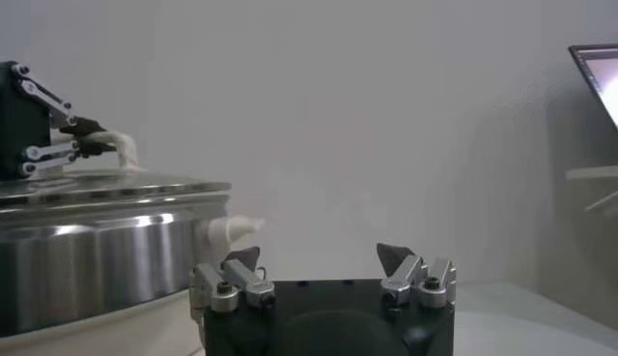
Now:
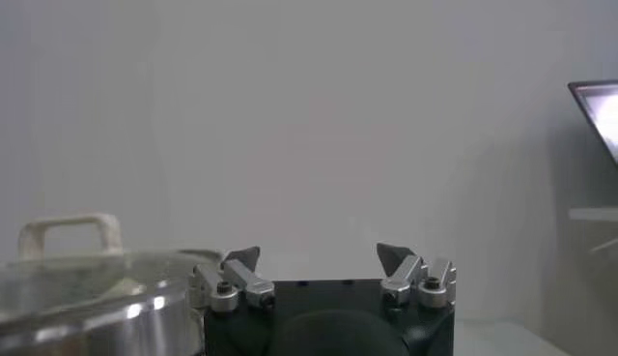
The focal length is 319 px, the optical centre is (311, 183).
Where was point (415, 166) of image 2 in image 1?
[415, 127]
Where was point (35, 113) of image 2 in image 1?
[33, 72]
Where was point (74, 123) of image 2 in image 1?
[74, 82]
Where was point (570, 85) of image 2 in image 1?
[570, 48]
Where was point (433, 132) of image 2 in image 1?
[433, 92]
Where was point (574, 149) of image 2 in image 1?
[572, 111]
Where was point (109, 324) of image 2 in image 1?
[120, 229]
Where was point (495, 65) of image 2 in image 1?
[496, 26]
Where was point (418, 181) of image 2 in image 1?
[418, 141]
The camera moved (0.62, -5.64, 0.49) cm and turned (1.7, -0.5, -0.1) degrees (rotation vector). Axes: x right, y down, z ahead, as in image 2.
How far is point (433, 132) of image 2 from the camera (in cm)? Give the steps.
In image 1: (433, 92)
Lens distortion: small
Corrected for the turn = (433, 92) rotated by (-1.7, 0.5, 0.1) degrees = (435, 102)
Shift in y = 102 - 132 = -30 px
Pixels from centre = 102 - 183 = -81 px
Depth = (focal length · move down - pixels from centre · move ahead) / shift = (319 · (-5.64) - (-81) · 0.49) / (-30) = (-1799.16 - (-39.69)) / (-30) = -1759.47 / (-30) = 58.6 cm
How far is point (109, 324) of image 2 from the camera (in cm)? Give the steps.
In image 1: (120, 229)
Lens distortion: small
Corrected for the turn = (120, 229) rotated by (-1.7, 0.5, 0.1) degrees = (123, 238)
Shift in y = 238 - 324 = -86 px
Pixels from centre = 238 - 183 = 55 px
Depth = (focal length · move down - pixels from centre · move ahead) / shift = (319 · (-5.64) - 55 · 0.49) / (-86) = (-1799.16 - 26.95) / (-86) = -1826.11 / (-86) = 21.2 cm
